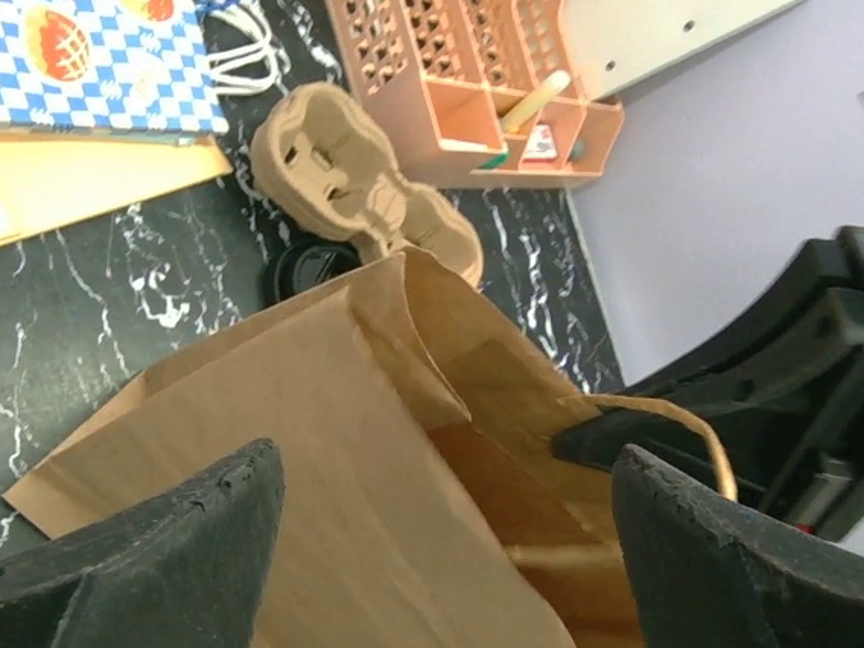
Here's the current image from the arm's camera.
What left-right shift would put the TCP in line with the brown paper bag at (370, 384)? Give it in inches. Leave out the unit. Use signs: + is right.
-1.0
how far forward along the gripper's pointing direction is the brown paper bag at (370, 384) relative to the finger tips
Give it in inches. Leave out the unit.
2.2
